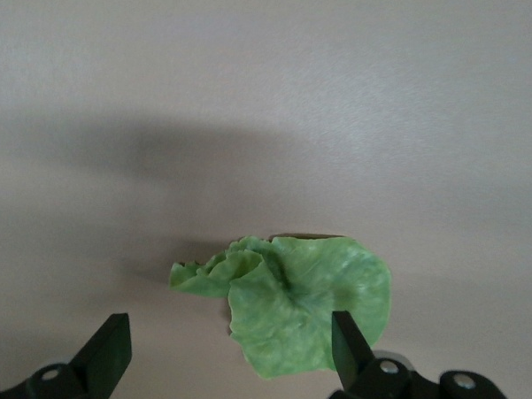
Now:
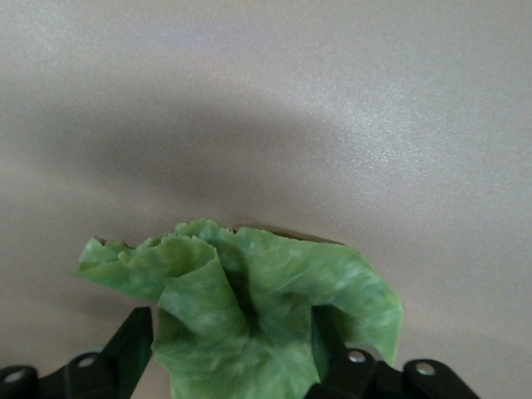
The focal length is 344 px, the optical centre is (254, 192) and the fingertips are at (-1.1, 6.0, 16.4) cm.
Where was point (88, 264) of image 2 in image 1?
[175, 280]
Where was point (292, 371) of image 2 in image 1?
[324, 326]
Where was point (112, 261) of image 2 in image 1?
[193, 276]
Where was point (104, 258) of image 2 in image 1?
[186, 275]
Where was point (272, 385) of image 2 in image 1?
[312, 338]
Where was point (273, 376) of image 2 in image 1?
[312, 332]
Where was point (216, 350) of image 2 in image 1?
[272, 321]
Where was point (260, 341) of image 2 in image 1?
[300, 309]
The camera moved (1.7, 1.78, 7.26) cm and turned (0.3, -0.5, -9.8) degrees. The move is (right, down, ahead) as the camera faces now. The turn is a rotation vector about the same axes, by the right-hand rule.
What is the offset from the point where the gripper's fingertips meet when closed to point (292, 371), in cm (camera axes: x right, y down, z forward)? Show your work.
Match in image 1: (324, 326)
Lens distortion: small
Corrected for the turn = (324, 326) rotated by (-0.3, 0.5, 9.8) degrees = (303, 339)
Parallax in y = 339 - 371 = -32 px
Pixels from centre = 339 - 192 = 147 px
Depth = (focal length × move down - pixels from centre × move ahead) / parallax = (344 × 1.78 - 147 × 7.26) / (-32) = (612.32 - 1067.22) / (-32) = -454.9 / (-32) = 14.2 cm
Right of the camera = (x - centre x) × depth / focal length = (292 - 254) × 14.2 / 344 = 1.6 cm
Down from the camera = (y - centre y) × depth / focal length = (371 - 192) × 14.2 / 344 = 7.4 cm
From the fingertips = (right, down, depth) - fingertips = (1.6, 7.4, 14.2) - (-1.1, 6.0, 16.4) = (2.7, 1.4, -2.2) cm
Is that point where the fingertips would close? maybe
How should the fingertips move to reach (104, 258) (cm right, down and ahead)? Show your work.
Match in image 1: (186, 275)
Lens distortion: small
Corrected for the turn = (186, 275) rotated by (-0.3, 0.5, 9.8) degrees = (176, 264)
Parallax in x = 176 - 104 = 72 px
Pixels from centre = 176 - 254 = -78 px
Depth = (focal length × move right - pixels from centre × move ahead) / parallax = (344 × 1.7 - (-78) × 7.26) / 72 = (584.8 - (-566.28)) / 72 = 1151.08 / 72 = 16.0 cm
Right of the camera = (x - centre x) × depth / focal length = (104 - 254) × 16.0 / 344 = -7.0 cm
Down from the camera = (y - centre y) × depth / focal length = (258 - 192) × 16.0 / 344 = 3.1 cm
From the fingertips = (right, down, depth) - fingertips = (-7.0, 3.1, 16.0) - (-1.1, 6.0, 16.4) = (-5.9, -2.9, -0.4) cm
Is that point where the fingertips would close? no
